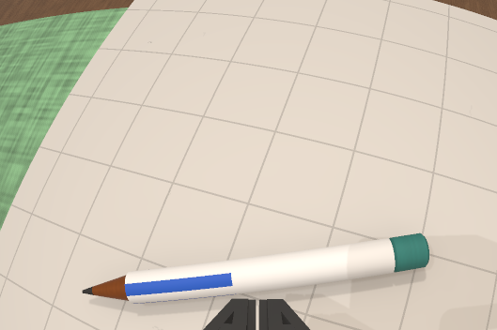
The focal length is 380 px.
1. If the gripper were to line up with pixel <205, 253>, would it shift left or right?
left
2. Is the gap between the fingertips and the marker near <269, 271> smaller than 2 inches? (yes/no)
yes
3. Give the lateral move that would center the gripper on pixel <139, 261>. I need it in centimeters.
4.9 to the left
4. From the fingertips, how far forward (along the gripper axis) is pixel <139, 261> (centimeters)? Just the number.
5.3
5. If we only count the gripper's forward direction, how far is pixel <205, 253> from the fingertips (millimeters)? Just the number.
51
